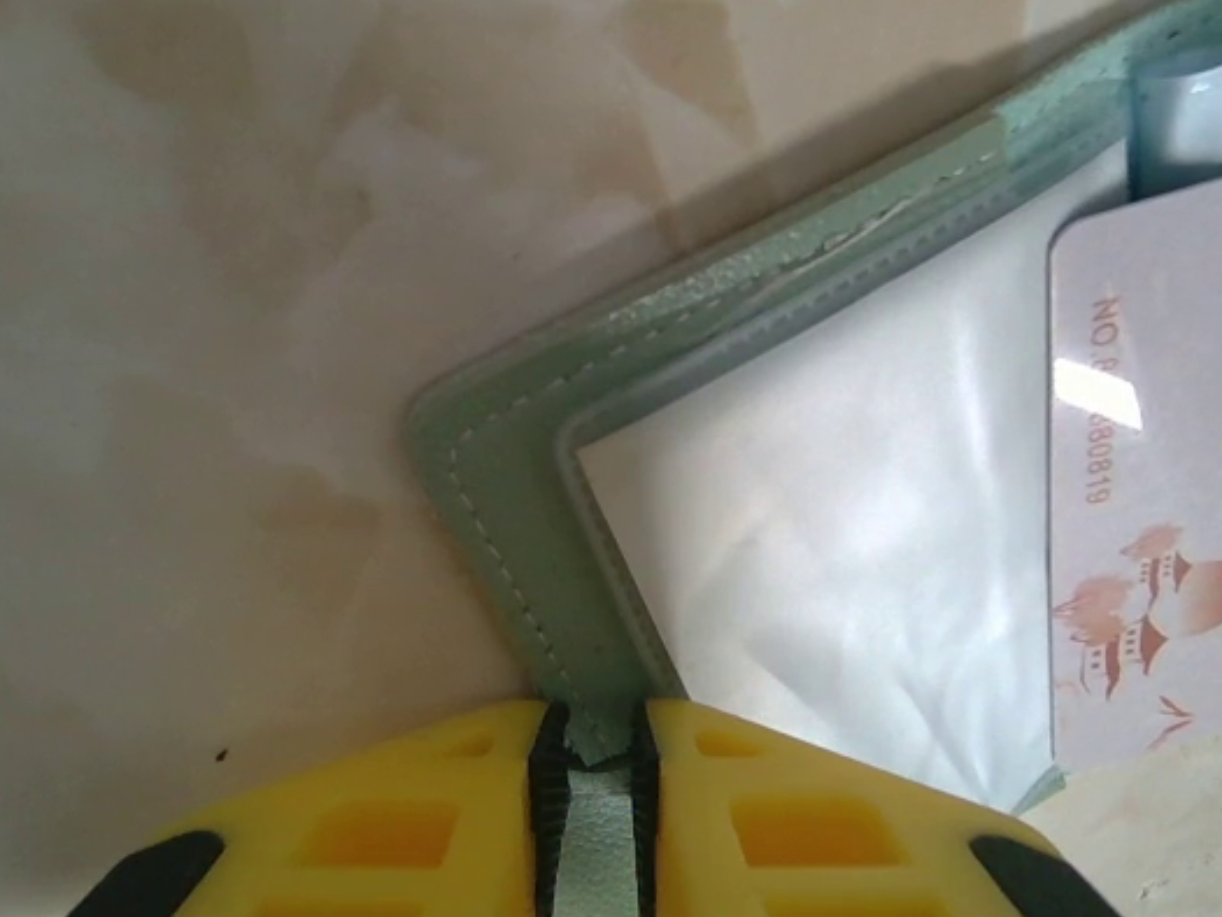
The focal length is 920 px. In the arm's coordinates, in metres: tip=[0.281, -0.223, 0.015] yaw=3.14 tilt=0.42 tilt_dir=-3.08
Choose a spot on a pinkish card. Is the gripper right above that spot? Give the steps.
Pinkish card: pixel (1197, 299)
Spot straight below the gripper: (592, 738)
Gap right in the image: about 0.063 m
Gap up in the image: about 0.041 m
Image right, in the arm's axes = (cos(yaw), sin(yaw)) = (cos(3.14), sin(3.14)) = (-1.000, 0.002)
Image up, in the arm's axes = (-sin(yaw), cos(yaw)) = (-0.002, -1.000)
Move = gap right * image right + gap up * image up = 0.063 * (-1.000, 0.002) + 0.041 * (-0.002, -1.000) = (-0.063, -0.041) m
Target = tip + move = (0.281, -0.223) + (-0.063, -0.041) = (0.218, -0.264) m
Length of the move = sqrt((-0.063)^2 + (-0.041)^2) = 0.075 m
Lined up (within 0.02 m)? 0.075 >= 0.02, so no
